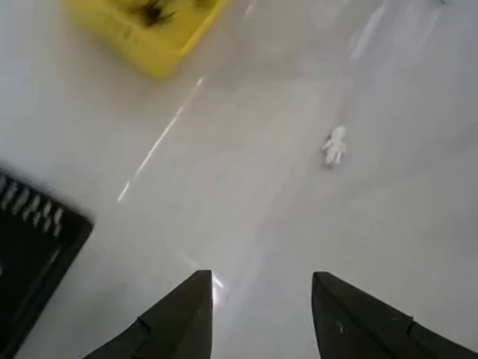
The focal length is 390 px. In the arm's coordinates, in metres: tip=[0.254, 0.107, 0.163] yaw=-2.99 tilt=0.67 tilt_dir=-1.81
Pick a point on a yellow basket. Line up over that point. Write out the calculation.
Yellow basket: pixel (157, 46)
Going straight down, the gripper lands at: (172, 309)
Offset right in the image ≈ -0.025 m
Offset up in the image ≈ 0.167 m
Image right, in the arm's axes = (cos(yaw), sin(yaw)) = (cos(-2.99), sin(-2.99)) = (-0.989, -0.151)
Image up, in the arm's axes = (-sin(yaw), cos(yaw)) = (0.151, -0.989)
Move = offset right × image right + offset up × image up = -0.025 × (-0.989, -0.151) + 0.167 × (0.151, -0.989) = (0.050, -0.161) m
Target = tip + move = (0.254, 0.107) + (0.050, -0.161) = (0.304, -0.054) m
Length of the move = √(0.050² + (-0.161)²) = 0.169 m
Lined up before moving (within 0.02 m)? 0.169 ≥ 0.02, so no
